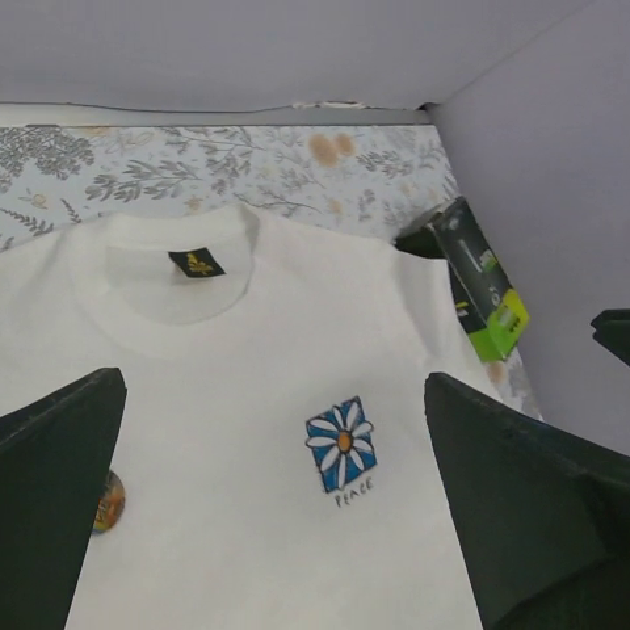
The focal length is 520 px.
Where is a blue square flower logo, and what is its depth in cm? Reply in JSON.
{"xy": [337, 440], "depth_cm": 48.0}
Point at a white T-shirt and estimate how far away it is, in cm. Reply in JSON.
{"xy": [274, 462], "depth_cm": 43.3}
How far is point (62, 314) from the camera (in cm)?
35.8
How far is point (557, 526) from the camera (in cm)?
7.9
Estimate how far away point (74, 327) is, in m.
0.362
